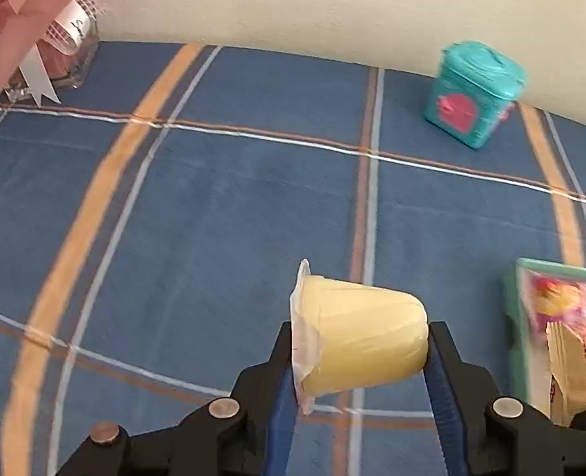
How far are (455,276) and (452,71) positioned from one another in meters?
0.195

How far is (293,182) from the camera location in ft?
1.092

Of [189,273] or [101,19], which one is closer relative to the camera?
[189,273]

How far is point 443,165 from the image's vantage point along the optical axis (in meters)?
0.357

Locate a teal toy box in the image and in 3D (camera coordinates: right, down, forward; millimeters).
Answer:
(473, 94), at (167, -137, 333)

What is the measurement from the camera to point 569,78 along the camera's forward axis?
41.8 centimetres

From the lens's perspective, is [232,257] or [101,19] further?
[101,19]

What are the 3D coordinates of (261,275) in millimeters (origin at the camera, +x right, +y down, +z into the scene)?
(-23, 27, 287)

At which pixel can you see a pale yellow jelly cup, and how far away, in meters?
[362,338], 0.091 meters

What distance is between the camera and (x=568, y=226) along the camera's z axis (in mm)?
327

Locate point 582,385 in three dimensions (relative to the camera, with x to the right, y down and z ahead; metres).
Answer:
(0.110, 0.060, 0.119)

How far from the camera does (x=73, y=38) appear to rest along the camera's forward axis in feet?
0.953

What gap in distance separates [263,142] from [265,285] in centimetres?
13.9

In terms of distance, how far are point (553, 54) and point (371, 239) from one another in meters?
0.376

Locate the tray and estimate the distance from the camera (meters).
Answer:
(512, 292), 0.272 meters

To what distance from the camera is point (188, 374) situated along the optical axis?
0.805ft

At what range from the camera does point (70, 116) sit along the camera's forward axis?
1.203 feet

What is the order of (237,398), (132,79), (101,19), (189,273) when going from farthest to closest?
(101,19) > (132,79) > (189,273) > (237,398)

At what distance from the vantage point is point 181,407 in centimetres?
23.3

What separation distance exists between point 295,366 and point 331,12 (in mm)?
455
